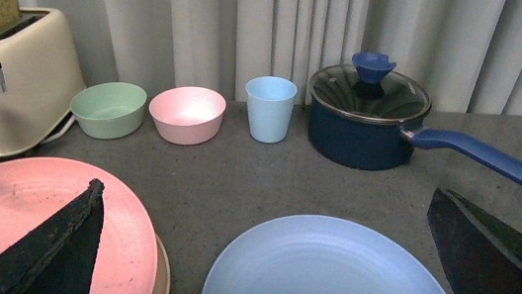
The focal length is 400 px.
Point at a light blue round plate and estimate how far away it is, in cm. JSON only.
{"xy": [329, 290], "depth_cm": 37.8}
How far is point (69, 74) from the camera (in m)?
0.63
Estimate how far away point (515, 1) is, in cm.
60.1
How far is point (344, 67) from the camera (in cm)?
62.5
